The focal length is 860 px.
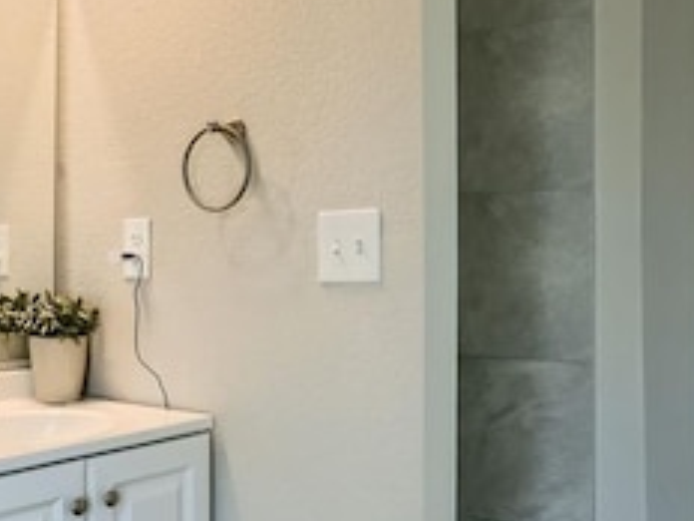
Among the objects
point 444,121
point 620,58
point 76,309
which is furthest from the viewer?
point 620,58

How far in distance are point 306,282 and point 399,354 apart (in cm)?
23

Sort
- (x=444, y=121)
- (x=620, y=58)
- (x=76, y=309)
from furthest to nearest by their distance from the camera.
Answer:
(x=620, y=58)
(x=76, y=309)
(x=444, y=121)

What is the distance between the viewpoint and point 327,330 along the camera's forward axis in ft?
5.16

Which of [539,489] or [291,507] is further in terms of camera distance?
[539,489]

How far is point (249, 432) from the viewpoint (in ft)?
5.47

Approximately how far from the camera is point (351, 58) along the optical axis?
1538 millimetres

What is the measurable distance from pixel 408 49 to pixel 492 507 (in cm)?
153

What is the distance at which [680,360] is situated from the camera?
2.17 m

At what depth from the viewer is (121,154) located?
186 centimetres

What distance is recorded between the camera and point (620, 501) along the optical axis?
2.32m

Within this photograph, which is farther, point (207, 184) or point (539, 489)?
point (539, 489)

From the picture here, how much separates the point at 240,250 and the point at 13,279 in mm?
588

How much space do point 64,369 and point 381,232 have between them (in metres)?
0.79

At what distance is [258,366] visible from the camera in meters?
1.65

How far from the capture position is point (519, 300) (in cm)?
246

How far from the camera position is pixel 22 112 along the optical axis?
1.92 meters

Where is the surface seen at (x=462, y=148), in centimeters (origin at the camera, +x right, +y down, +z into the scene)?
(33, -33, 254)

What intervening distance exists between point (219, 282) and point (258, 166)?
0.82 ft

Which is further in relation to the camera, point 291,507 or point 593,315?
point 593,315

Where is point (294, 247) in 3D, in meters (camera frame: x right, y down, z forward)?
(-0.10, -0.03, 1.61)

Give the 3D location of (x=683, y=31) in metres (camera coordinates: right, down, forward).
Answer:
(0.80, -0.55, 2.14)

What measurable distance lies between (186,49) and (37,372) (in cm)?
76
